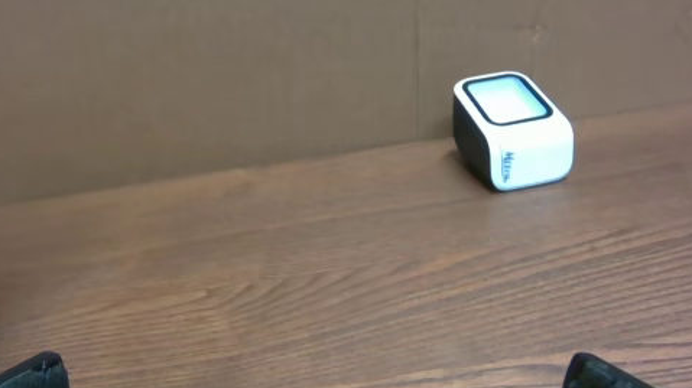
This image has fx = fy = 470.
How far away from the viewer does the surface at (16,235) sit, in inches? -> roughly 20.1 in
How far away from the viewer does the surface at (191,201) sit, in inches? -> roughly 21.6 in
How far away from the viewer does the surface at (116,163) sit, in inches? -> roughly 24.5 in
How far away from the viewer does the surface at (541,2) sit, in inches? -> roughly 23.2 in
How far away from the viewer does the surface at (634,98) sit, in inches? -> roughly 26.0 in
